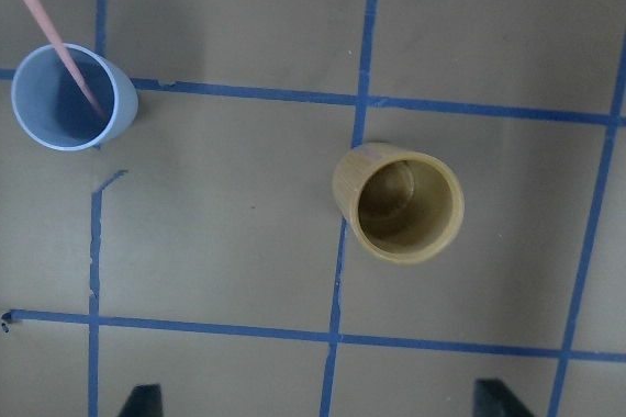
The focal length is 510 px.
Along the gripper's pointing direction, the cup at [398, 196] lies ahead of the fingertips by 0.325 m.
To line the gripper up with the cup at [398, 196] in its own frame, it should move 0.101 m right and 0.033 m up.
